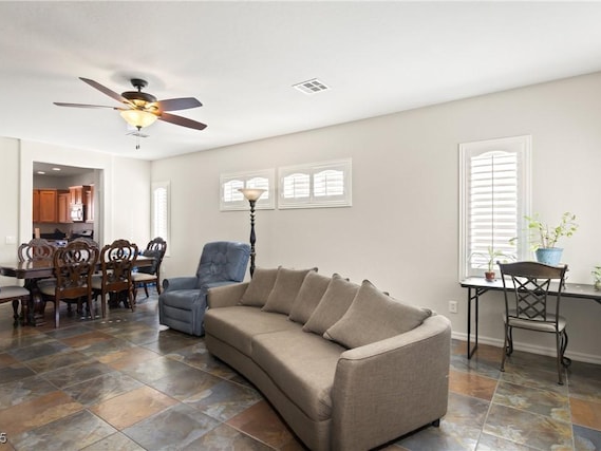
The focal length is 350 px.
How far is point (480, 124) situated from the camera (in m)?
4.00

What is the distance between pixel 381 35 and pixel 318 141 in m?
2.58

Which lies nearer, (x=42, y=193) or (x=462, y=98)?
(x=462, y=98)

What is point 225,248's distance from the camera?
4.76 meters

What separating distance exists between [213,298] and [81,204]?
642 centimetres

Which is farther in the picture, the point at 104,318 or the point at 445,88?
the point at 104,318

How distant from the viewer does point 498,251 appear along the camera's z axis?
12.7 feet

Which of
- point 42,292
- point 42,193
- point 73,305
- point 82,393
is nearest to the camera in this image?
point 82,393

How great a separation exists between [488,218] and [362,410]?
287 cm

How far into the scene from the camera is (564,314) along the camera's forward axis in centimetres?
356

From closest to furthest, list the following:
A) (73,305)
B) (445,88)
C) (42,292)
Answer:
1. (445,88)
2. (42,292)
3. (73,305)

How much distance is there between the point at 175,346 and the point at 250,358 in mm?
1365

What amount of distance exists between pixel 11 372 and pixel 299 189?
3.99 m

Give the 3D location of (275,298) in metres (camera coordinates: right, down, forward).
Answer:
(-0.26, 0.72, 3.48)

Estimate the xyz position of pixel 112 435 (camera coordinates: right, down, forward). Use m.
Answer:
(-1.18, 1.32, 2.15)

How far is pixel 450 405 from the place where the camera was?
2.63 meters

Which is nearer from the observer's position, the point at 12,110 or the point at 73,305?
the point at 12,110

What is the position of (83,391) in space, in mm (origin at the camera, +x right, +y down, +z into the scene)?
(-1719, 1315, 2706)

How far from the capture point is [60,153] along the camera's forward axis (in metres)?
6.10

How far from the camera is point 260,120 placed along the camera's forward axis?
15.9 ft

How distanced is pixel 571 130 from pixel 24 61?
5109mm

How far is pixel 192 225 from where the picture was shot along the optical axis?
22.8ft

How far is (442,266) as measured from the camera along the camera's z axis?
165 inches
